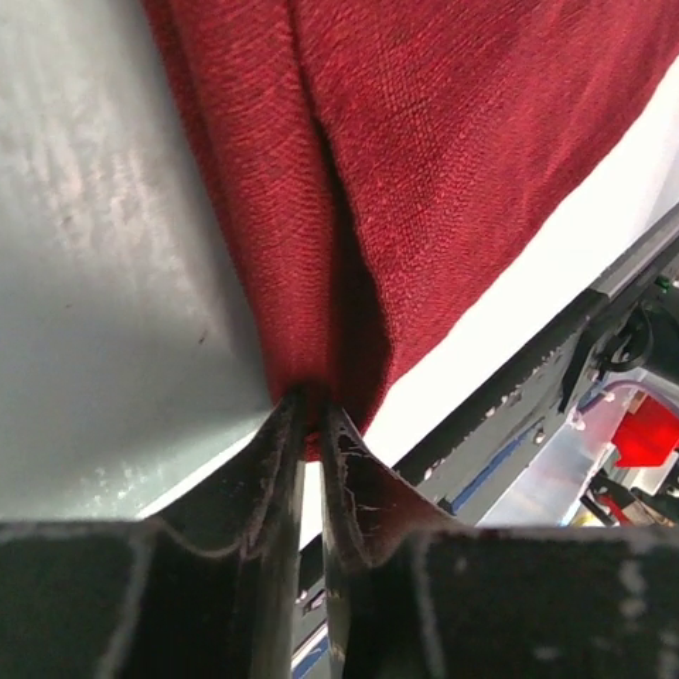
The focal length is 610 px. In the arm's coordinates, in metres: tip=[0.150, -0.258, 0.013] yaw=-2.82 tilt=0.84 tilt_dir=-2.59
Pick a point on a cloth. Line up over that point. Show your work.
Cloth: pixel (403, 123)
Spot straight below the gripper: (286, 401)
Offset right in the picture ≈ 0.030 m
Offset up in the picture ≈ 0.063 m
Picture right, in the arm's axes = (cos(yaw), sin(yaw)) = (cos(-2.82), sin(-2.82)) = (-0.949, -0.316)
Picture up, in the arm's axes = (-sin(yaw), cos(yaw)) = (0.316, -0.949)
Move = offset right * picture right + offset up * picture up = 0.030 * (-0.949, -0.316) + 0.063 * (0.316, -0.949) = (-0.009, -0.069) m
Target = tip + move = (0.150, -0.258) + (-0.009, -0.069) = (0.141, -0.327) m
Distance to move = sqrt((-0.009)^2 + (-0.069)^2) = 0.070 m
Lined up before moving (within 0.02 m)? 0.070 >= 0.02, so no
